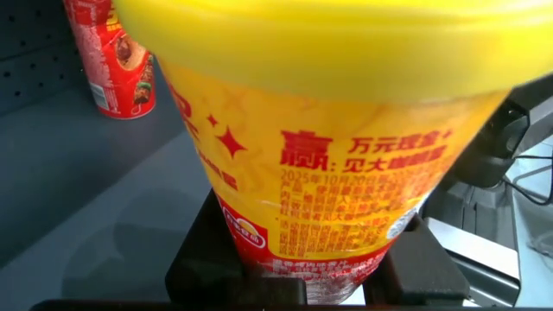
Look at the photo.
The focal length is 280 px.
Distance (the spot at 24,149, the spot at 35,103) (inches):
3
camera range to the spot at 120,238 (inches):
9
the spot at 460,212 to the spot at 158,199 depth separation (inches):
6
